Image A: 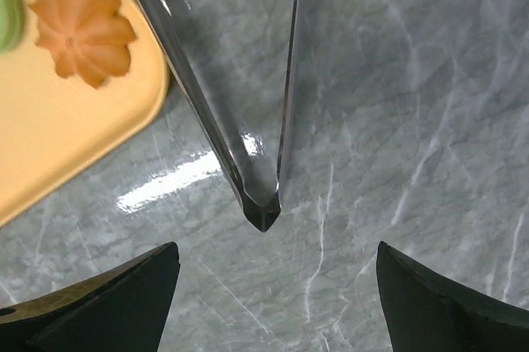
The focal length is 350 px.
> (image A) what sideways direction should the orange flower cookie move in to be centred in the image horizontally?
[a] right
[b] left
a
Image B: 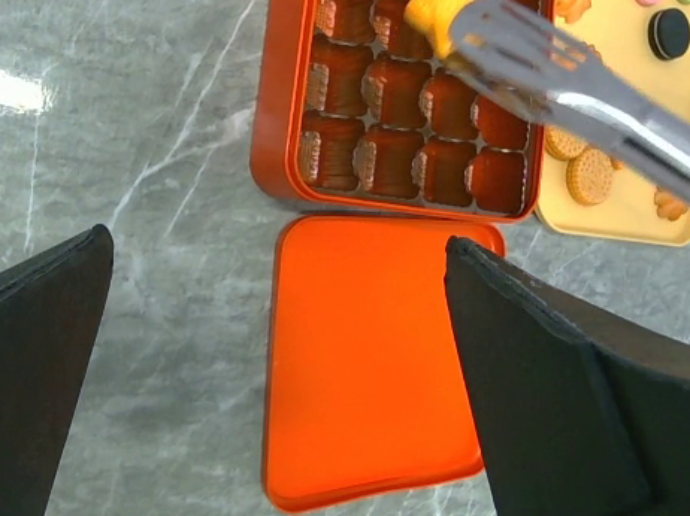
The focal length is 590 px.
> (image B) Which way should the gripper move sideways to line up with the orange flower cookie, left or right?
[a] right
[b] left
a
